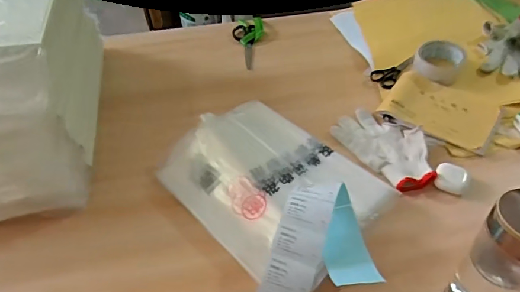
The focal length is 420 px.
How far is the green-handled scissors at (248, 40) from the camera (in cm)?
93.5
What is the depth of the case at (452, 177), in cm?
63.9
